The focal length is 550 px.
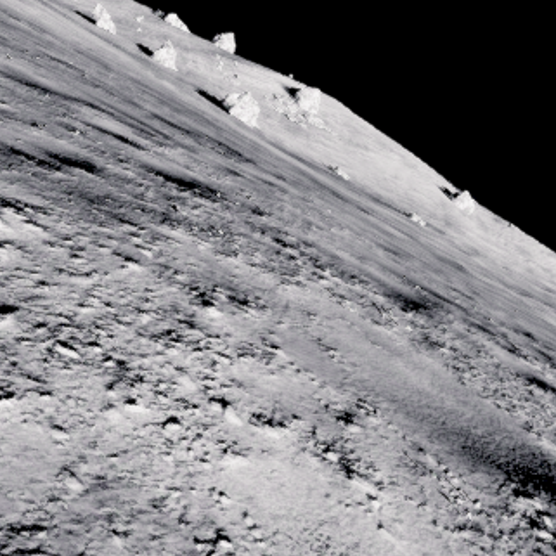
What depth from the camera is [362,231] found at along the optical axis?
9634 mm

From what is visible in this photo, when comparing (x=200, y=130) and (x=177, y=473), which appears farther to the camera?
(x=200, y=130)

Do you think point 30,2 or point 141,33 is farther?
point 141,33

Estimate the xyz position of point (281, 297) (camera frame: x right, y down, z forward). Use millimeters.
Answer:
(-4, 83, 2812)

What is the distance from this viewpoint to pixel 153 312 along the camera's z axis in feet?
5.94

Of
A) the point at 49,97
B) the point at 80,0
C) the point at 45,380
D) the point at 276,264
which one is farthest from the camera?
the point at 80,0

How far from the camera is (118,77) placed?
1188 centimetres

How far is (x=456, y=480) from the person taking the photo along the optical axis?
198 cm

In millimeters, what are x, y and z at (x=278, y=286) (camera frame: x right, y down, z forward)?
(-21, 34, 2960)

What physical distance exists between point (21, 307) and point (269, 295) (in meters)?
1.44

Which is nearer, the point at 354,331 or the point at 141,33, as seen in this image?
the point at 354,331

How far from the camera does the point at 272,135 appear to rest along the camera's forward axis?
4592 centimetres

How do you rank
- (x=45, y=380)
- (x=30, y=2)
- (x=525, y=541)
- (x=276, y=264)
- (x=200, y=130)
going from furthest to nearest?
(x=30, y=2) > (x=200, y=130) > (x=276, y=264) > (x=525, y=541) > (x=45, y=380)

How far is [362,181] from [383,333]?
51.6 meters

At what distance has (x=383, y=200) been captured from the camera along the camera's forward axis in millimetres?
48960

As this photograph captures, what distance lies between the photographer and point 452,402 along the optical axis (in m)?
2.82

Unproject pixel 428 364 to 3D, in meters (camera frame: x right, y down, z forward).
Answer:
(0.78, 0.45, 3.25)

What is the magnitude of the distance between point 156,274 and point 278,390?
643 mm

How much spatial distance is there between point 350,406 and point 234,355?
454mm

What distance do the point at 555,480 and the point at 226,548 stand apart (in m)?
1.92

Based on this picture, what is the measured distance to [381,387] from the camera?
7.93ft

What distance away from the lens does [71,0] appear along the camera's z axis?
2580 inches

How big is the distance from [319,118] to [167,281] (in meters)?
66.7
